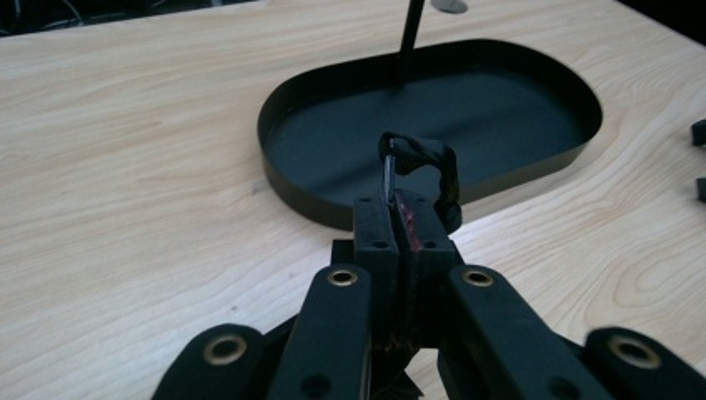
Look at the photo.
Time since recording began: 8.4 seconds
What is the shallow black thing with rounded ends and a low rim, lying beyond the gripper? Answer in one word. Tray
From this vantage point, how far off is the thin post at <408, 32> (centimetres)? 30.2
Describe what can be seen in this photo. A dark gripper reaches in from the bottom of the view, with a dark, loop-shaped item at the tips of its jaws. Beyond it, a shallow container with rounded ends sits on a pale wood-grain surface. A thin dark post rises at the container's far side.
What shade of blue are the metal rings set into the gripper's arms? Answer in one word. Gold
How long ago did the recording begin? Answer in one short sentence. The recording began 8.4 seconds ago.
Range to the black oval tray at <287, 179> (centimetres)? 23.2
